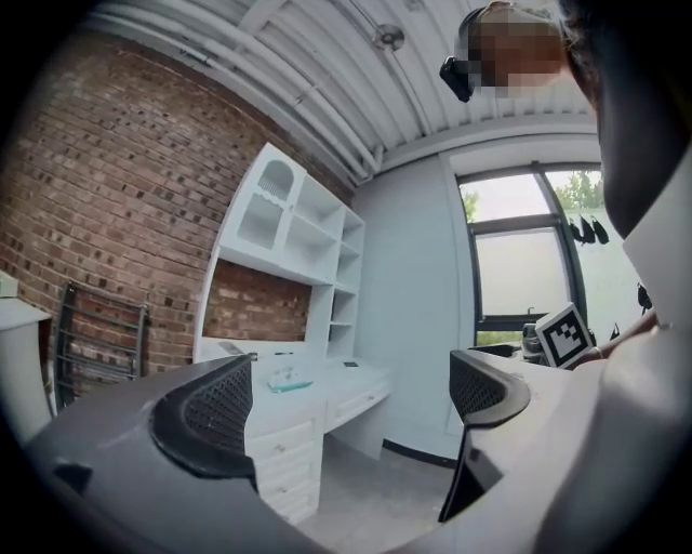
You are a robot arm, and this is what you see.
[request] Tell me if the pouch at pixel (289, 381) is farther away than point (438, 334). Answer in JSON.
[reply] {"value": false}
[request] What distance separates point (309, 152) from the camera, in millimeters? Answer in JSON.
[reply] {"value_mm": 1379}
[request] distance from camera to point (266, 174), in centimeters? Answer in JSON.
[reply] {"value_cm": 77.6}
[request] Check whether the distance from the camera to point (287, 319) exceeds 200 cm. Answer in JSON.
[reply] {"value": false}
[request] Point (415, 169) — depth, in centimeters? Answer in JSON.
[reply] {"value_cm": 149.3}
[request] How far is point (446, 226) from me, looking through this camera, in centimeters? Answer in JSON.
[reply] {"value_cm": 117.6}
